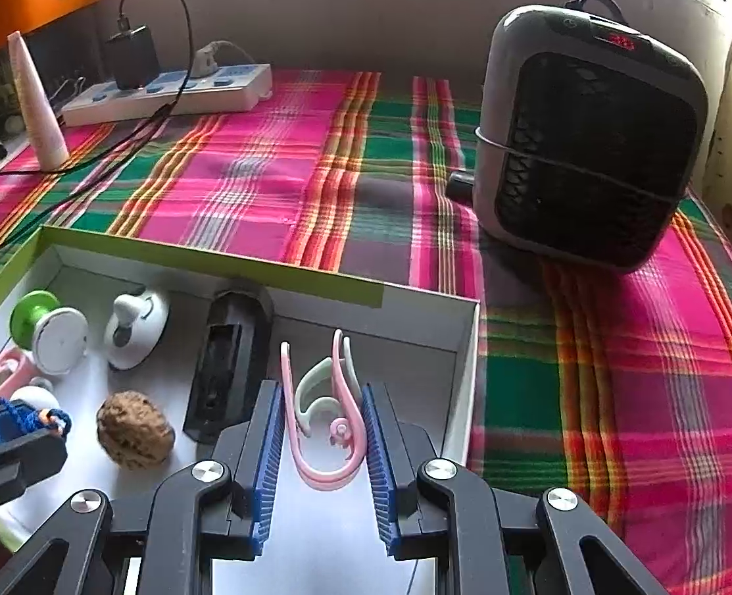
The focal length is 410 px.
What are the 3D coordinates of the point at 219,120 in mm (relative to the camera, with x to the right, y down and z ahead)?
(-129, -162, 326)

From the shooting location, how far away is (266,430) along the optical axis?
0.092 m

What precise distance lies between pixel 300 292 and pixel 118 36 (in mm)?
382

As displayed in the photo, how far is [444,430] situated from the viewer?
15.2 centimetres

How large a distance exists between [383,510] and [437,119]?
32.9 cm

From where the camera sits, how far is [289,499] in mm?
132

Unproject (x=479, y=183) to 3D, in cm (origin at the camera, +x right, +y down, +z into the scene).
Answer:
(6.2, -6.0, 20.6)

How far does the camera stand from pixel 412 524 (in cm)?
7.0

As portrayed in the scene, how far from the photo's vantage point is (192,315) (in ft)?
0.600

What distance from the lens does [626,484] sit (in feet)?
0.440

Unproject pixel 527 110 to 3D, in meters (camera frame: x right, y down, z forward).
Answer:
(0.075, -0.083, 0.159)

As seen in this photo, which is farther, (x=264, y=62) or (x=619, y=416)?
(x=264, y=62)

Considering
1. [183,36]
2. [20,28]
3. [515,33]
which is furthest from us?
[183,36]

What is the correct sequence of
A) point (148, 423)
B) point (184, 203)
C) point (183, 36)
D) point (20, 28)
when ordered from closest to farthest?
point (148, 423) → point (184, 203) → point (20, 28) → point (183, 36)

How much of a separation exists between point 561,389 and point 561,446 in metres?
0.027

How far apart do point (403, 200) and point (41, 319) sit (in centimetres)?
20.8

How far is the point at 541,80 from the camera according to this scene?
5.79 inches

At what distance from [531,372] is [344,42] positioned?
1.500ft

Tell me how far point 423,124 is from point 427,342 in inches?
8.86

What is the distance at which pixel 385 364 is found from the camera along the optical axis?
0.559 feet

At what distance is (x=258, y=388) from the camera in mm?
150

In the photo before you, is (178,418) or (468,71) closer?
(178,418)
